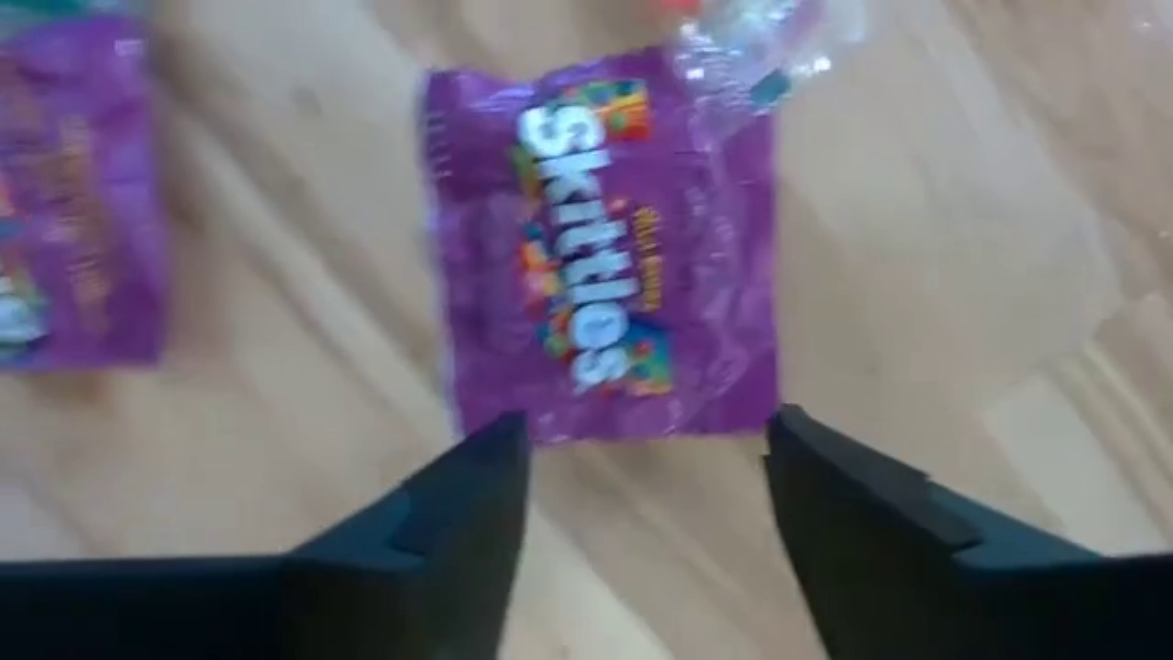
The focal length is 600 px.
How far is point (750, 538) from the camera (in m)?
0.138
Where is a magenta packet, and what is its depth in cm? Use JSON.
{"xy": [605, 208], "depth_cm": 12.3}
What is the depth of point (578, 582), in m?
0.142
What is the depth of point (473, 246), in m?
0.129
